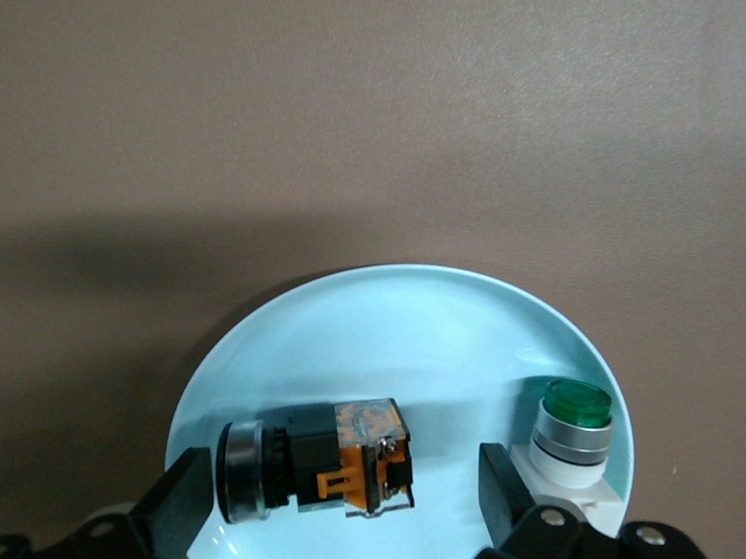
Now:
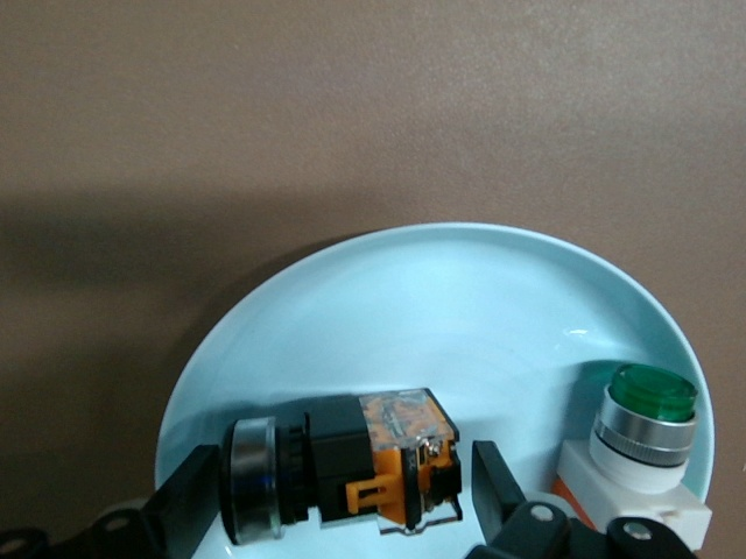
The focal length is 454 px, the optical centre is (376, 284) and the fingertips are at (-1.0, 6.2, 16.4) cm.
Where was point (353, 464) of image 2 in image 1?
[323, 458]
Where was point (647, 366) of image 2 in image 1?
[574, 380]
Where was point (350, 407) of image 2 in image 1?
[326, 412]
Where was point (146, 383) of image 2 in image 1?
[158, 392]
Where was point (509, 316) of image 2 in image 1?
[461, 338]
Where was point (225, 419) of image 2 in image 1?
[224, 421]
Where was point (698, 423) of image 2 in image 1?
[615, 427]
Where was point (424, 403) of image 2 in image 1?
[388, 410]
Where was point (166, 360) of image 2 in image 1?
[175, 372]
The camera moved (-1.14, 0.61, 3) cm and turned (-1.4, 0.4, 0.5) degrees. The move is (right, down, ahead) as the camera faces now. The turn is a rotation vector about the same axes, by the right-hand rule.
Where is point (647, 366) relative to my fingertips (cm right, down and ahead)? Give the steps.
Match in image 1: (574, 380)
Lens distortion: small
Corrected for the turn = (574, 380) rotated by (1.4, -0.4, -0.5) degrees = (570, 366)
Parallax in x = 570 - 647 = -77 px
Pixels from centre = 570 - 376 = 194 px
Depth = (focal length * move right - pixels from centre * move ahead) / parallax = (454 * (-1.14) - 194 * 3) / (-77) = (-517.56 - 582) / (-77) = -1099.56 / (-77) = 14.3 cm
Right of the camera = (x - centre x) * depth / focal length = (647 - 376) * 14.3 / 454 = 8.5 cm
Down from the camera = (y - centre y) * depth / focal length = (366 - 284) * 14.3 / 454 = 2.6 cm
Offset = (right, down, depth) - fingertips = (8.5, 2.6, 14.3) - (-1.0, 6.2, 16.4) = (9.5, -3.6, -2.1) cm
If I closed now, would that point be between the fingertips? no
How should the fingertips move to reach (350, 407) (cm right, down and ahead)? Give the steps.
Match in image 1: (326, 412)
Lens distortion: small
Corrected for the turn = (326, 412) rotated by (1.4, -0.4, -0.5) degrees = (324, 401)
Parallax in x = 324 - 350 = -26 px
Pixels from centre = 324 - 376 = -52 px
Depth = (focal length * move right - pixels from centre * move ahead) / parallax = (454 * (-1.14) - (-52) * 3) / (-26) = (-517.56 - (-156)) / (-26) = -361.56 / (-26) = 13.9 cm
Right of the camera = (x - centre x) * depth / focal length = (350 - 376) * 13.9 / 454 = -0.8 cm
Down from the camera = (y - centre y) * depth / focal length = (407 - 284) * 13.9 / 454 = 3.8 cm
Offset = (right, down, depth) - fingertips = (-0.8, 3.8, 13.9) - (-1.0, 6.2, 16.4) = (0.2, -2.4, -2.5) cm
If I closed now, would that point be between the fingertips? no
